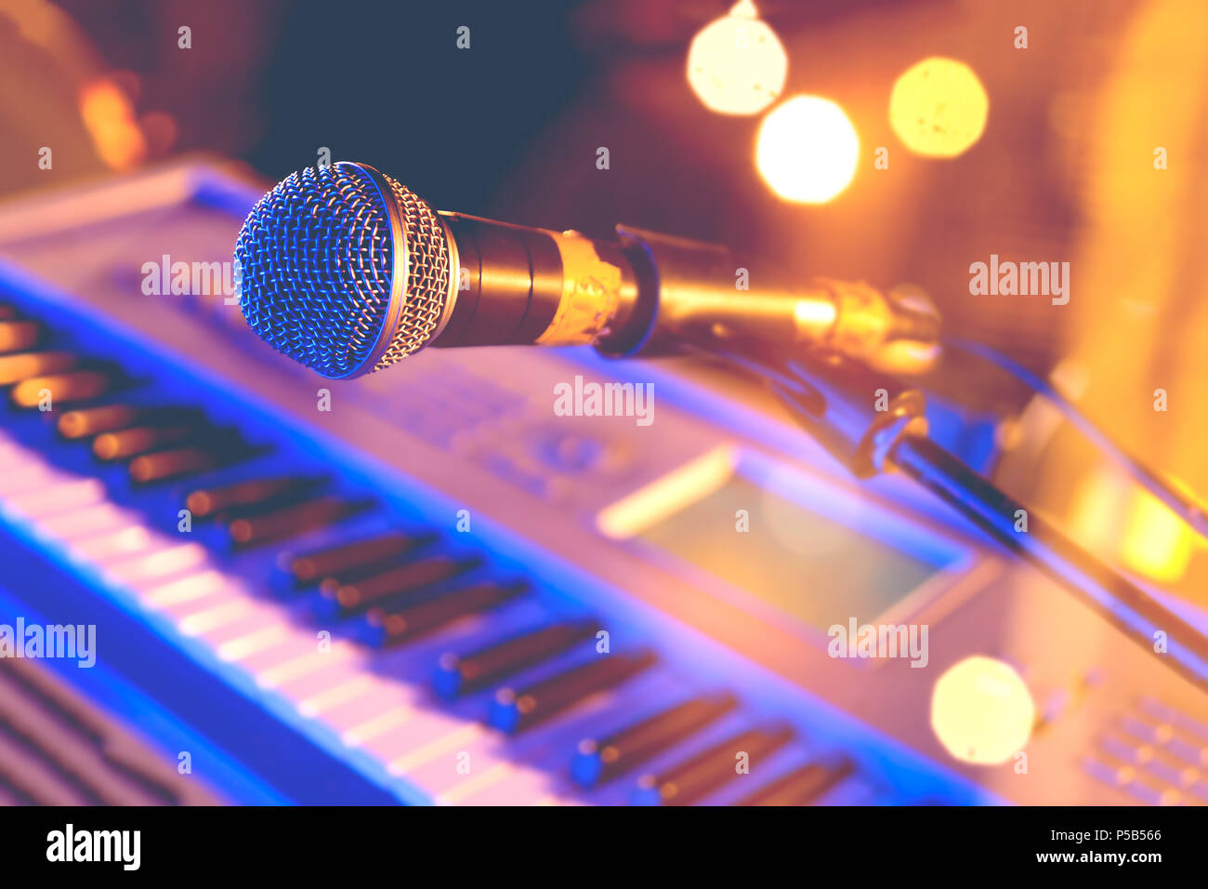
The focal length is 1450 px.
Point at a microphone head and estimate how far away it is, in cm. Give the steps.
Position in the image: (346, 269)
Edge pixels: (240, 240), (452, 300)
Size in the image = √((452 − 240)² + (300 − 240)²) = 220 px
Real size ≈ 5.1 cm
Distance from the camera = focal length × real size ÷ size in the image = 1450 × 5.1 ÷ 220 = 33.6 cm
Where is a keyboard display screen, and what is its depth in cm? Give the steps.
Position in the image: (794, 554)
Edge pixels: (641, 530), (917, 586)
Size in the image = √((917 − 641)² + (586 − 530)²) = 282 px
Real size ≈ 11.8 cm
Distance from the camera = focal length × real size ÷ size in the image = 1450 × 11.8 ÷ 282 = 60.7 cm
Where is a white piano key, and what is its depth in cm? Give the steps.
Position in the image: (85, 522)
Edge pixels: (37, 529), (136, 515)
Size in the image = √((136 − 37)² + (529 − 515)²) = 100 px
Real size ≈ 4.0 cm
Distance from the camera = focal length × real size ÷ size in the image = 1450 × 4.0 ÷ 100 = 58.0 cm
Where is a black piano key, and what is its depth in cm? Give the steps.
Position in the image: (563, 691)
Edge pixels: (490, 720), (652, 655)
Size in the image = √((652 − 490)² + (720 − 655)²) = 175 px
Real size ≈ 6.5 cm
Distance from the camera = focal length × real size ÷ size in the image = 1450 × 6.5 ÷ 175 = 53.9 cm
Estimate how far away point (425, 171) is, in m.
0.76
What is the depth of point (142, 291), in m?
0.70
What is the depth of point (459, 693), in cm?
53.4
